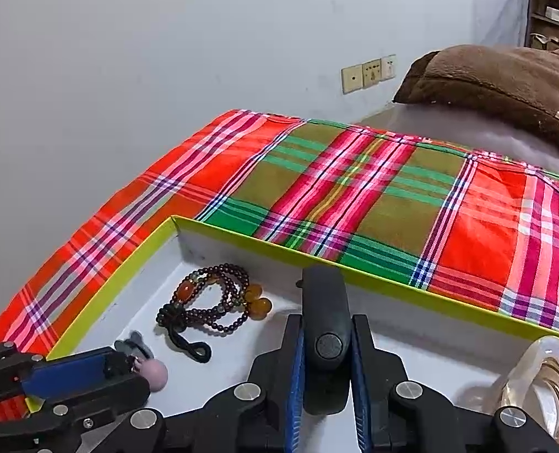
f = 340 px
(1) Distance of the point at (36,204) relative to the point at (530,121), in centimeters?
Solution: 97.5 centimeters
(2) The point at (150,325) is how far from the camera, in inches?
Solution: 7.5 inches
